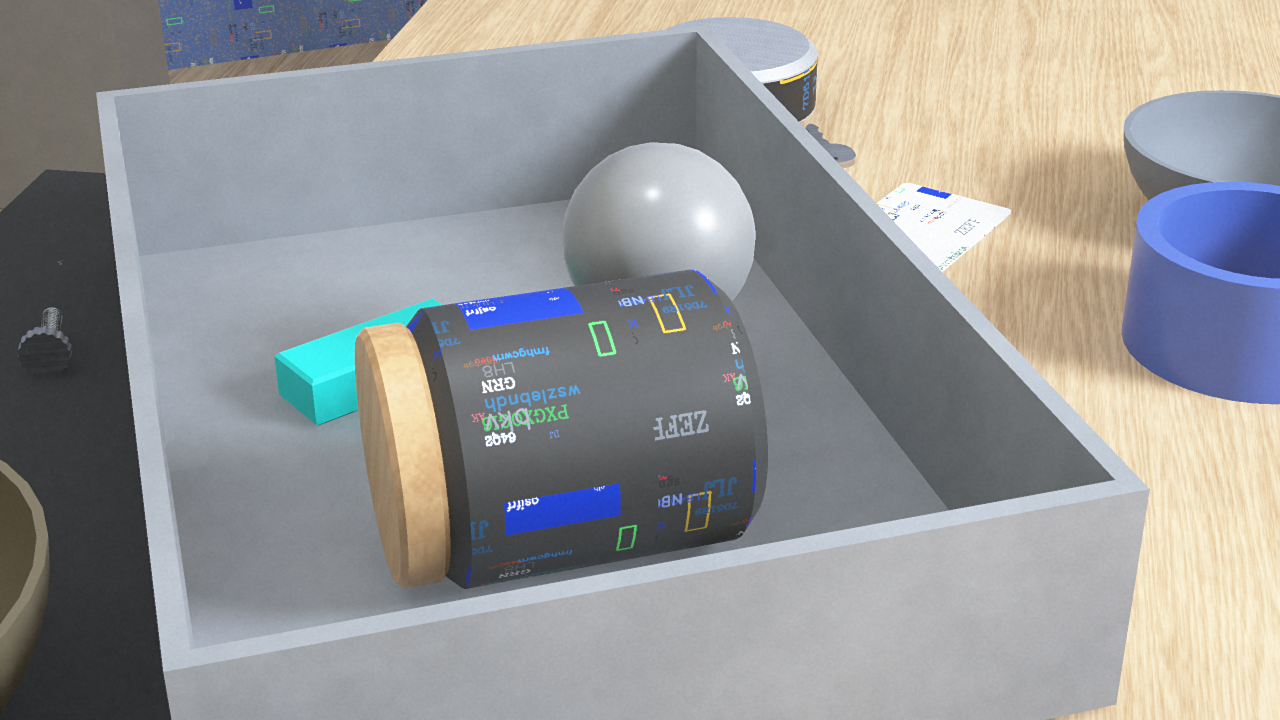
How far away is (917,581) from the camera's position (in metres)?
0.492

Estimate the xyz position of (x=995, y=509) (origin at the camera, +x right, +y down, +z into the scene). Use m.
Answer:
(0.094, 0.040, 0.493)

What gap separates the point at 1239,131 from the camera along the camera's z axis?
844mm

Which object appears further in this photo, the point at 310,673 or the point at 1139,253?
the point at 1139,253

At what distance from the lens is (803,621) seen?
0.488m

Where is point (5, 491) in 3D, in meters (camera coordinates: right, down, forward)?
(-0.183, 0.038, 0.538)

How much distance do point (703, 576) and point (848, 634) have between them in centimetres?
5.0

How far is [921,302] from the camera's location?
615 millimetres

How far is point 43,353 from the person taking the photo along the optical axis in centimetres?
69.9

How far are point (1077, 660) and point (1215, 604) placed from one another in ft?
0.266

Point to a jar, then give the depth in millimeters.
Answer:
[561, 429], 538 millimeters

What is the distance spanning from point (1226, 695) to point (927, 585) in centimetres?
11.4

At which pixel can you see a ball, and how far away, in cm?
(659, 219), 61.0 cm

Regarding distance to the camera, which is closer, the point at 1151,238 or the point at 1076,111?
the point at 1151,238

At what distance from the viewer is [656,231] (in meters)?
0.610

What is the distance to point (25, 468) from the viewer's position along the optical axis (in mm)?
650

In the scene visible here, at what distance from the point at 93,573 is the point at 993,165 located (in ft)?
1.531

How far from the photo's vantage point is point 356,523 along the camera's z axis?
614 millimetres

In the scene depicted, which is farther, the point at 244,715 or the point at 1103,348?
the point at 1103,348
